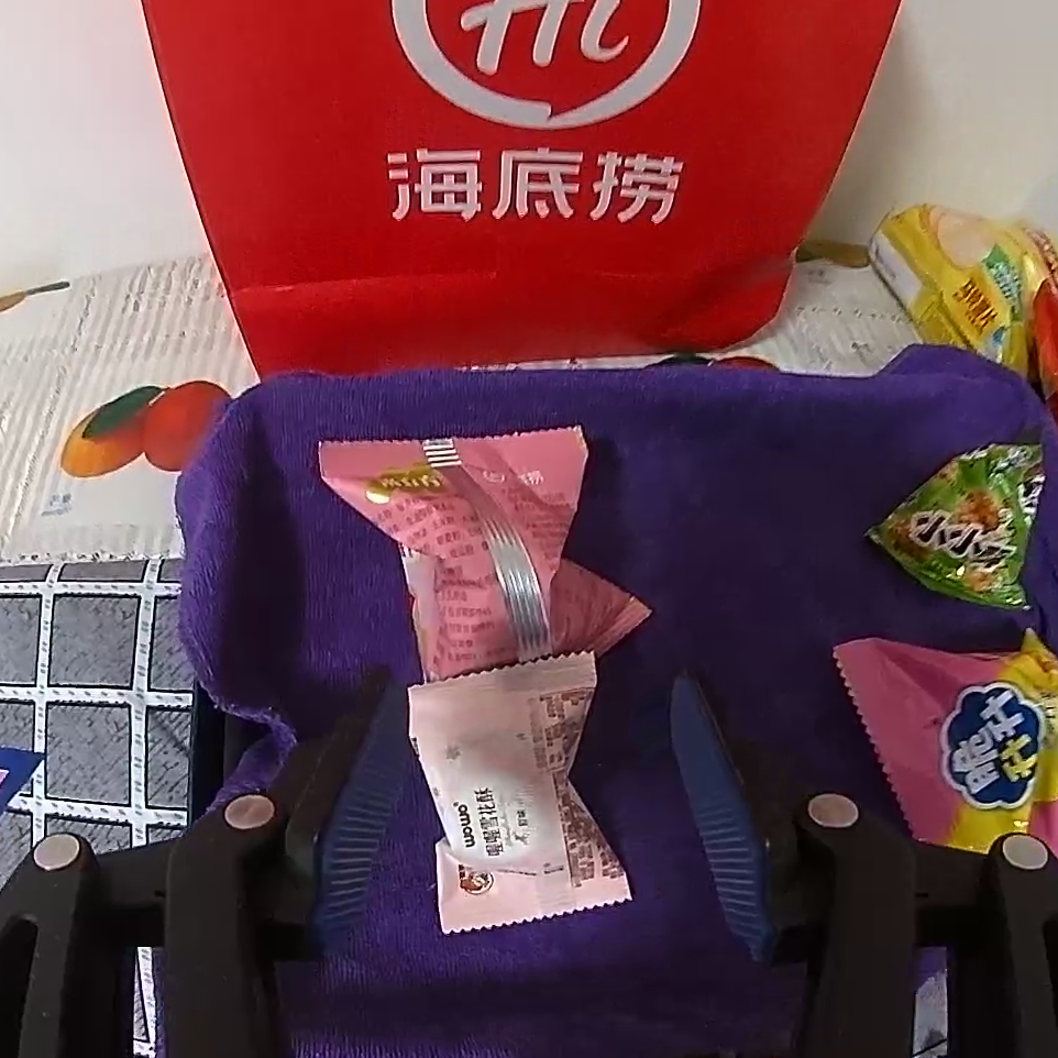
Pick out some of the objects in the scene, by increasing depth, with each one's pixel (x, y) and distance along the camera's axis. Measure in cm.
- pink snack packet: [496, 749], 16.6 cm
- pink snack packet: [480, 526], 16.7 cm
- green candy packet: [963, 533], 21.3 cm

